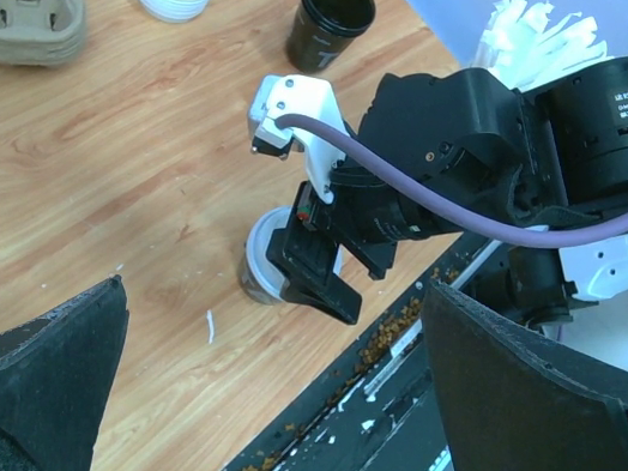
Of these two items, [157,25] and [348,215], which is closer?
[348,215]

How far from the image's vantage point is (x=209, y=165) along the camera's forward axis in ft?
1.876

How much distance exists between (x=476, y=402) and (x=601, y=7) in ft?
2.416

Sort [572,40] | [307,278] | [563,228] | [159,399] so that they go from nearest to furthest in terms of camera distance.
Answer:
[563,228]
[307,278]
[159,399]
[572,40]

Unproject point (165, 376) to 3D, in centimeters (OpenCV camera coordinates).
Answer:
(-14.1, 13.4, 48.4)

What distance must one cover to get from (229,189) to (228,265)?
87mm

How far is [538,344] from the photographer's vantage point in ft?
0.330

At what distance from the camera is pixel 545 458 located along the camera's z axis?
0.278 feet

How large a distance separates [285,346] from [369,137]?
0.324m

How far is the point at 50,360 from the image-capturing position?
0.095 metres

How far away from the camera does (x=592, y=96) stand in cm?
26.4

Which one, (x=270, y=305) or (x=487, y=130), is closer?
(x=487, y=130)

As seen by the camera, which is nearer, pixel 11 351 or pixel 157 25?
pixel 11 351

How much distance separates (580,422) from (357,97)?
2.135 ft

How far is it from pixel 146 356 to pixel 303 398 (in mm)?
165

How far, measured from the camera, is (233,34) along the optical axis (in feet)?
2.113

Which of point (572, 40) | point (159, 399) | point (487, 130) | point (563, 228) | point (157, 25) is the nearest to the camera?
point (487, 130)

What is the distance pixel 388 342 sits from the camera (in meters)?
0.601

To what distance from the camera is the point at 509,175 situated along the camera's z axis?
25.7cm

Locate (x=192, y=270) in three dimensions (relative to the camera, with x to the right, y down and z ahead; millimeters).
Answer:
(-126, 36, 527)

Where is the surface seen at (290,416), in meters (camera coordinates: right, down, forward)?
(-0.024, 0.182, 0.523)

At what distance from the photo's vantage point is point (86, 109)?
1.757ft

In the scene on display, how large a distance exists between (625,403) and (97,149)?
1.772 feet
